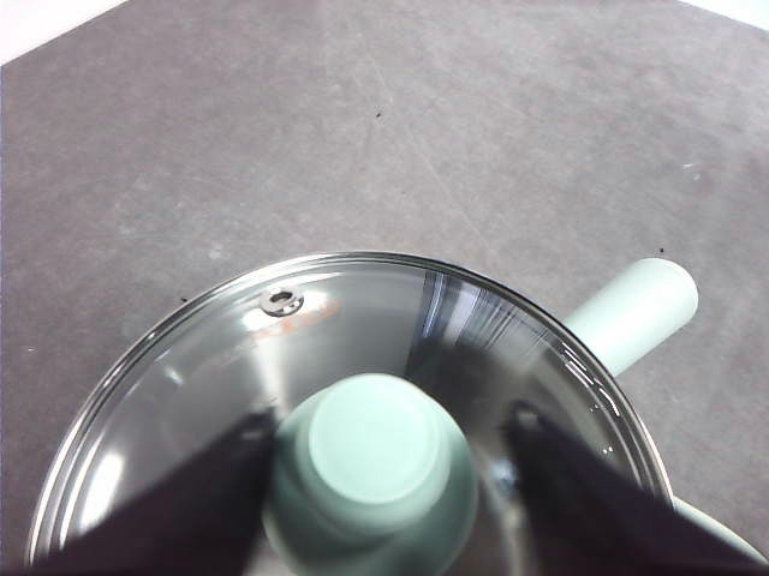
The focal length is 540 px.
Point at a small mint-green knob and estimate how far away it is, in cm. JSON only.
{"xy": [373, 462], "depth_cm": 10.2}
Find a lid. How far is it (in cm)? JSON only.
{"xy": [347, 317], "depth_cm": 17.0}
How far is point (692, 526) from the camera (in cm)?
7.4
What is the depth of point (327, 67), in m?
0.486
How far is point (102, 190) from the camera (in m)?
0.384
